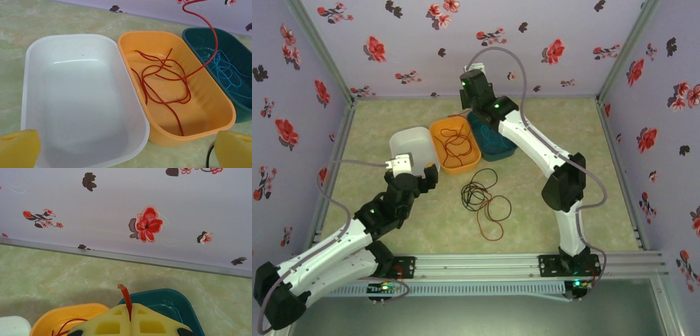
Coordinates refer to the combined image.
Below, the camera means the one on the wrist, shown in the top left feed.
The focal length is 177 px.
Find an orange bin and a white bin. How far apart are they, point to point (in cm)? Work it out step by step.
Orange bin: at (215, 114), depth ≈ 32.4 cm
White bin: at (26, 77), depth ≈ 25.8 cm
Gap across the image ≈ 31.9 cm
Depth gap = 32.4 - 25.8 = 6.6 cm
Distance = sqrt(gap across the image^2 + depth gap^2) = sqrt(31.9^2 + 6.6^2) = 32.6 cm
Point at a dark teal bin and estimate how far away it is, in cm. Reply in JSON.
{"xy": [251, 109], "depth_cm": 29.4}
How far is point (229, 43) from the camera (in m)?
0.463
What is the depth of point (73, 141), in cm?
27.2
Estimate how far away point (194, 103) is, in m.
0.363
